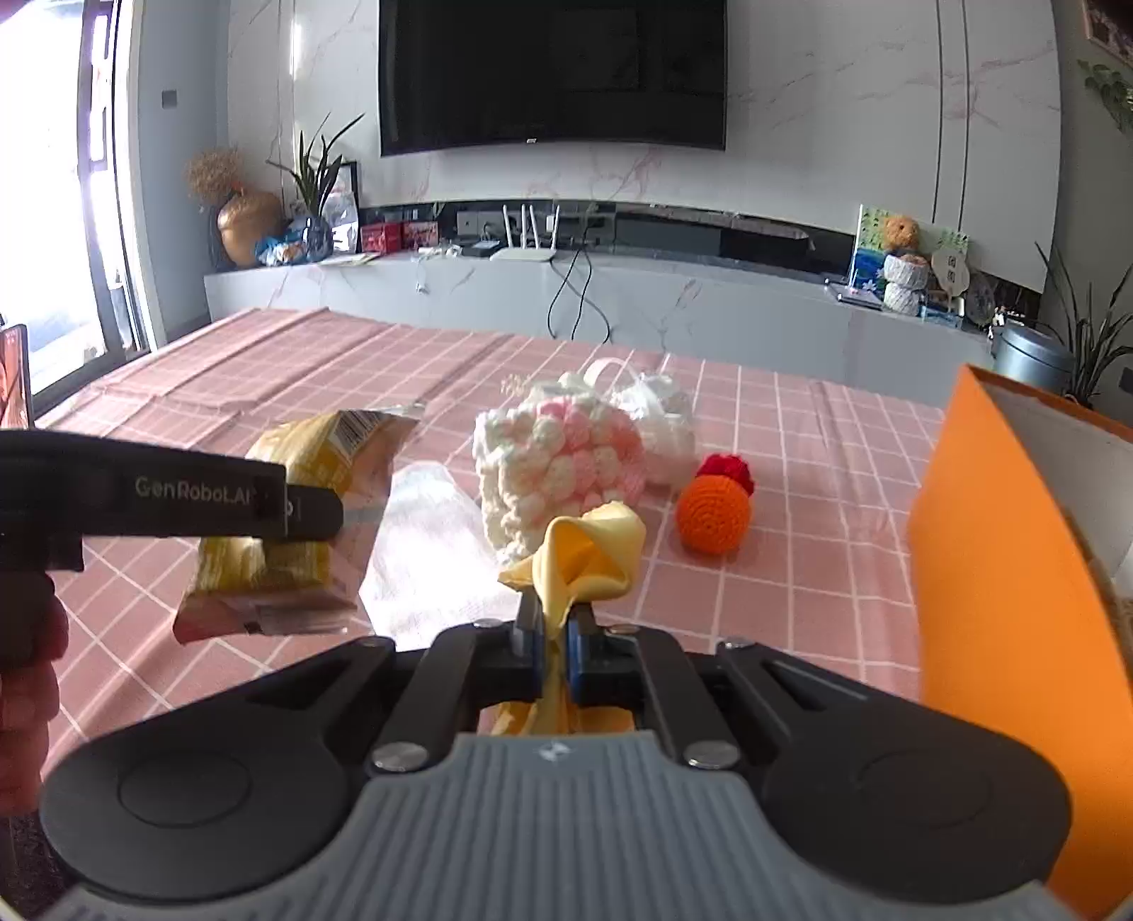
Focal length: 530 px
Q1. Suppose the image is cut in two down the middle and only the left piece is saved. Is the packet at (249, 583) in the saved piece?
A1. Yes

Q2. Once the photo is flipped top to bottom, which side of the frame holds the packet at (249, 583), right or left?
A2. Left

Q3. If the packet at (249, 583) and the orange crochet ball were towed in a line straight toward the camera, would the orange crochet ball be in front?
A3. No

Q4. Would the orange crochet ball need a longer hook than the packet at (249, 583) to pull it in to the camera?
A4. Yes

